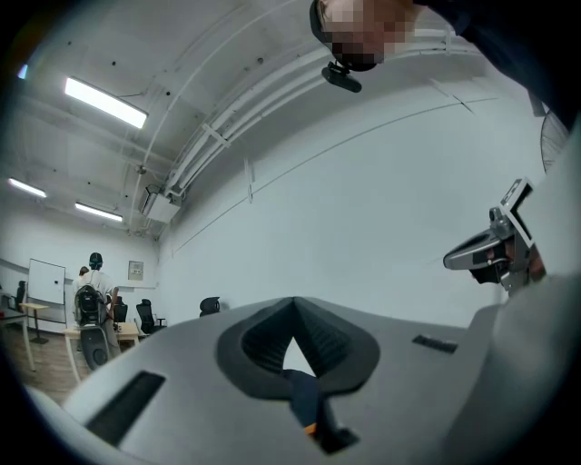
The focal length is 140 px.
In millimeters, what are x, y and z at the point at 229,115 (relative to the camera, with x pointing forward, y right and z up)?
(1047, -607, 1139)

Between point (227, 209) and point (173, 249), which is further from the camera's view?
point (173, 249)

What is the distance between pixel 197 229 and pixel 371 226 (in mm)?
2298

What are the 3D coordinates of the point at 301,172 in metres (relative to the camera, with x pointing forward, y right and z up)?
(1.134, 0.097, 0.513)

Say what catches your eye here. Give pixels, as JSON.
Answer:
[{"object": "backpack", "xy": [304, 400]}]

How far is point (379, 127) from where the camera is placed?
84.1cm

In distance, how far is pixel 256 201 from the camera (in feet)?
4.406

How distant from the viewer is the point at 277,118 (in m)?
1.539

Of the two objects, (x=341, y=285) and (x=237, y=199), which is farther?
(x=237, y=199)

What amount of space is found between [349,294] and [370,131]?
1254 millimetres

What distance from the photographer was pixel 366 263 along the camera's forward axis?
0.758 meters

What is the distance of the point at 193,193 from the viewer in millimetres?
2310

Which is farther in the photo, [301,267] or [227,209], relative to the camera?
[227,209]

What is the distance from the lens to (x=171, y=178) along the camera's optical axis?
1636 millimetres

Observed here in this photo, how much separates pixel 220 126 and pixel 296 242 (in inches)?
57.66

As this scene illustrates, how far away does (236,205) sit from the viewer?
1501 millimetres

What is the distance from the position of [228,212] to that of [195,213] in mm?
1052

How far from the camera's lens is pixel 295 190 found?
113.0cm
